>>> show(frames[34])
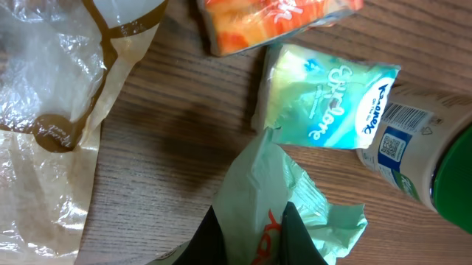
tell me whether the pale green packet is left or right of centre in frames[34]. right
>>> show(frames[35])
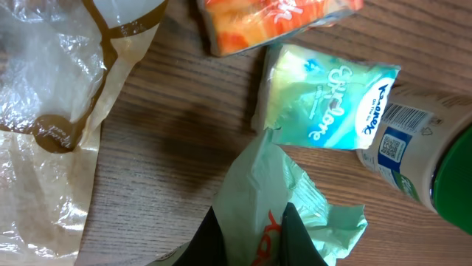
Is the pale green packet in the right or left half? right
